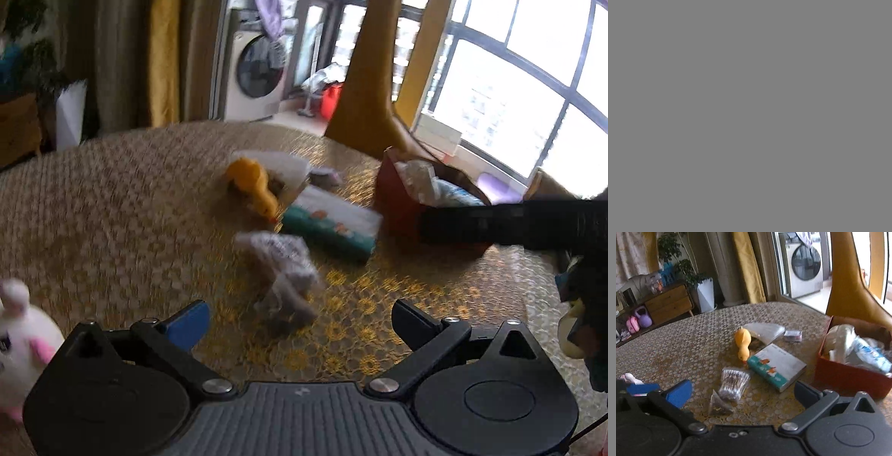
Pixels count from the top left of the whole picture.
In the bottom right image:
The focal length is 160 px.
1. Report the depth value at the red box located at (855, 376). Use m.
Around 0.240 m.
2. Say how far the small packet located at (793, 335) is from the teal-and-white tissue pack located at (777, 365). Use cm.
Around 12.4 cm.
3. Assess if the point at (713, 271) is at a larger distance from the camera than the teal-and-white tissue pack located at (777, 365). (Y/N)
Y.
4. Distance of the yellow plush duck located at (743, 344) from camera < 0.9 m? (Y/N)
Y.
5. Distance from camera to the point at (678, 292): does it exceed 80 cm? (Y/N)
Y.
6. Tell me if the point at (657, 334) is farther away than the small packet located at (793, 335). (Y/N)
Y.
